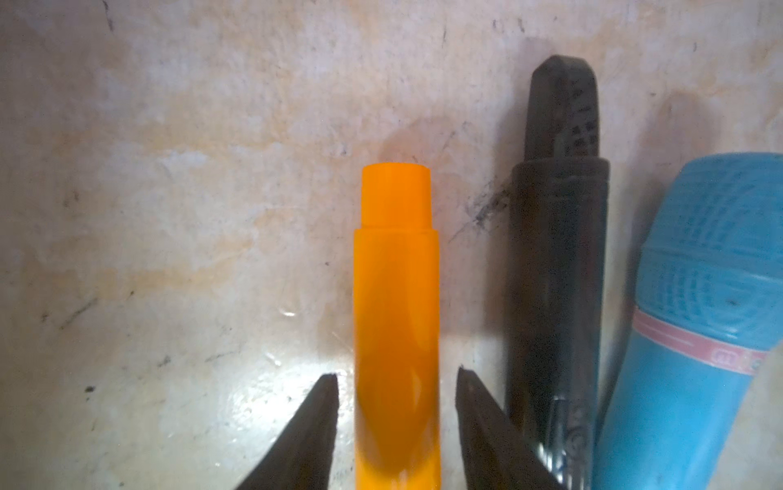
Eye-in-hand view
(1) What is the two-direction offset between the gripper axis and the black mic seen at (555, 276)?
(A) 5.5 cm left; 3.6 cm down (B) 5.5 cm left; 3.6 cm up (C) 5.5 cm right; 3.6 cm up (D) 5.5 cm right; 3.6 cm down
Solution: (C) 5.5 cm right; 3.6 cm up
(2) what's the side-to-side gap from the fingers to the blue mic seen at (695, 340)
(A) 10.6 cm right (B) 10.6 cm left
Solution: (A) 10.6 cm right
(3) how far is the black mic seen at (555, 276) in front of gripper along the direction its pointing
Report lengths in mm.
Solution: 17 mm.
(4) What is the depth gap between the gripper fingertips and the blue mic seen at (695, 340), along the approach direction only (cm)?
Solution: 1.0 cm.
